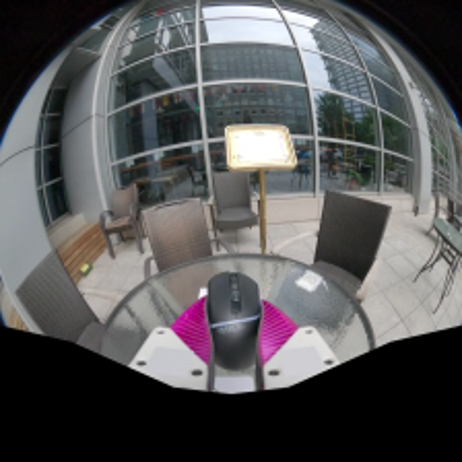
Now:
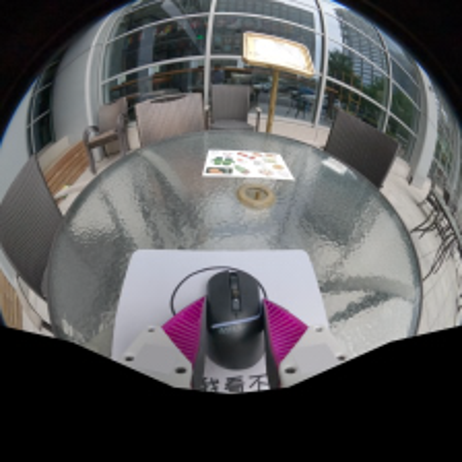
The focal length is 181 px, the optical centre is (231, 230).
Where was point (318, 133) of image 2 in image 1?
[320, 202]
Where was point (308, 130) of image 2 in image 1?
[310, 202]
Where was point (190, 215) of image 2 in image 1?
hidden
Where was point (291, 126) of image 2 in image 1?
[294, 202]
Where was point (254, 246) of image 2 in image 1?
[220, 374]
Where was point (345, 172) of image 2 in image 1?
[317, 286]
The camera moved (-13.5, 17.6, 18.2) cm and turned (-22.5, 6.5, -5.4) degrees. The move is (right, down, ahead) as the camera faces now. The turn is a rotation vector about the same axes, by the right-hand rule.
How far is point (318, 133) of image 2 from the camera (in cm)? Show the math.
Same point in image 1: (320, 202)
Lens distortion: too large to triangulate
Depth by eye ~ 248.2 cm
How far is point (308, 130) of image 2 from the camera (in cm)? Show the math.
Same point in image 1: (310, 202)
Lens distortion: too large to triangulate
Depth by eye ~ 246.1 cm
